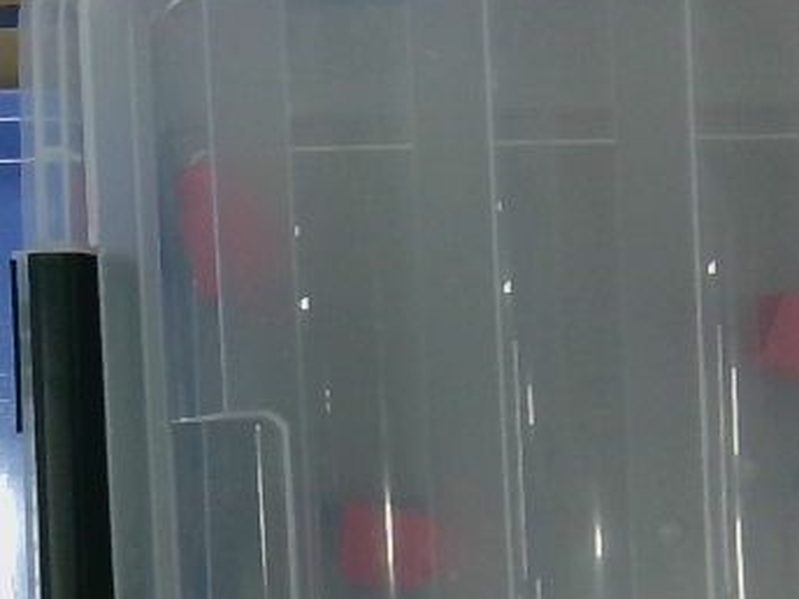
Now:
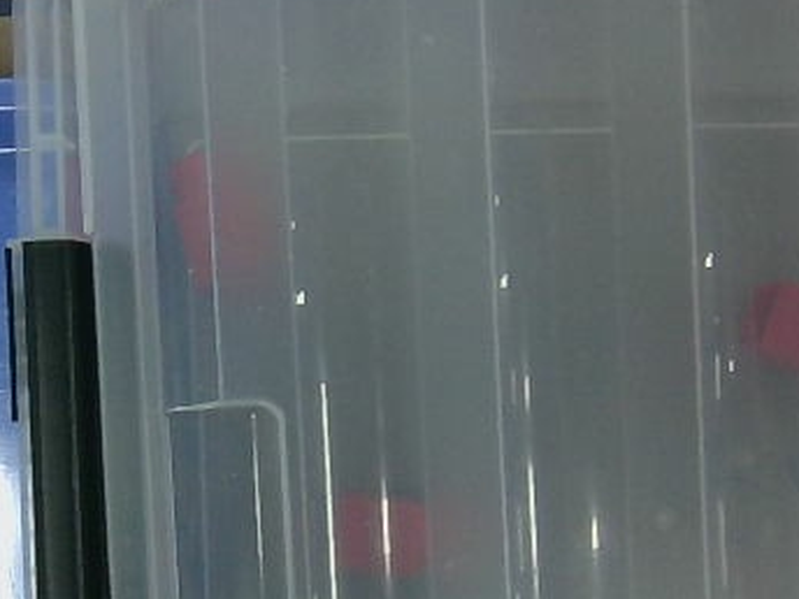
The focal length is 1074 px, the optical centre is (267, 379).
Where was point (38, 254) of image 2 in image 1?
[43, 265]
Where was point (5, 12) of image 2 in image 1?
[12, 24]
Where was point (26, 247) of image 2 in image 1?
[31, 258]
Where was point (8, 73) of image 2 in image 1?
[13, 84]
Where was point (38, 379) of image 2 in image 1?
[43, 390]
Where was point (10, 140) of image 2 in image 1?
[15, 151]
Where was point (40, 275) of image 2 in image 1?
[45, 286]
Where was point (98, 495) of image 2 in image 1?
[103, 506]
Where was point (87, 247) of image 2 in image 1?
[92, 259]
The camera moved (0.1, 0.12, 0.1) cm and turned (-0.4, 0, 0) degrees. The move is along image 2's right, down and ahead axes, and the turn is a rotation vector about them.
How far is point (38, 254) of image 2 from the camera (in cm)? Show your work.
In image 1: (43, 265)
Lens distortion: small
Without the rotation = (43, 265) rotated by (0.4, 0, 0) degrees = (43, 257)
Shift in x = 43 - 38 = 5 px, too small to triangulate
Depth: about 31.4 cm
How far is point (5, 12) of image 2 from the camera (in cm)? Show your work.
In image 1: (12, 24)
Lens distortion: small
Without the rotation = (12, 24) rotated by (0.4, 0, 0) degrees = (11, 16)
Shift in x = 11 - 5 = 6 px, too small to triangulate
Depth: about 48.7 cm
